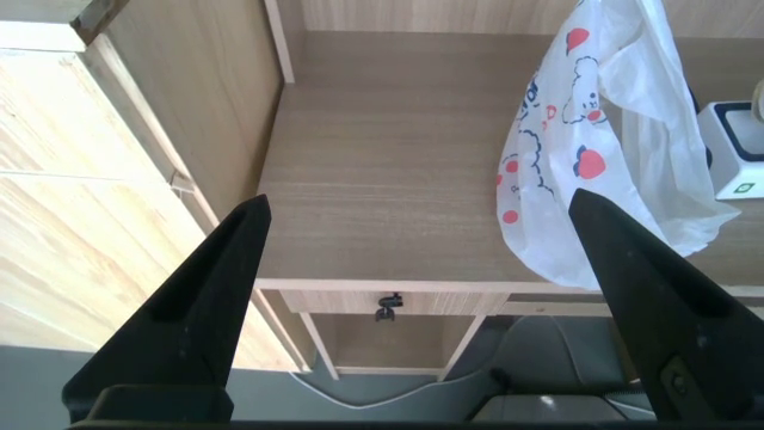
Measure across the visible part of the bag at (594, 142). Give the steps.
Actual size ≈ 23.8 cm
Opposite edges: (497, 178), (694, 106)
Apparent size = sqrt((694 - 497)^2 + (178 - 106)^2) = 210 px
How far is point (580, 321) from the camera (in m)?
1.143
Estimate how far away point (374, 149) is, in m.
0.537
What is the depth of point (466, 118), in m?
0.574
